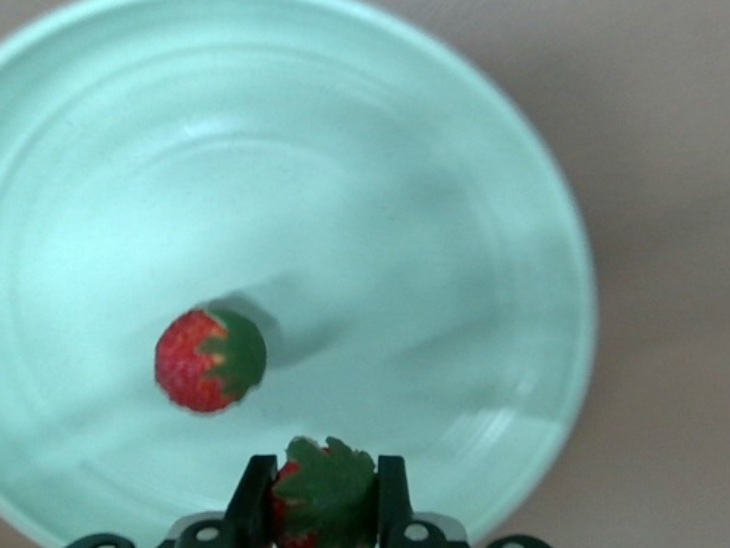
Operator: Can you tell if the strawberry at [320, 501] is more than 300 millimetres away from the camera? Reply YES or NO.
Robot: NO
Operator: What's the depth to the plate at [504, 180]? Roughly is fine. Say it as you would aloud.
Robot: one hundred fifty-six millimetres
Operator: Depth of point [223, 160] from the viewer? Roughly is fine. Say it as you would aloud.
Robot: one hundred sixty-two millimetres
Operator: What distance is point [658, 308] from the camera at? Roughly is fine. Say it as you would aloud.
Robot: one hundred ninety millimetres
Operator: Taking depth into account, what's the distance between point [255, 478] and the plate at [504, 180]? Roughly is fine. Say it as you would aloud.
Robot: one hundred three millimetres
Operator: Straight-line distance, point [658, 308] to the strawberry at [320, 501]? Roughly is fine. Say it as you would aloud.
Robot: one hundred thirty millimetres
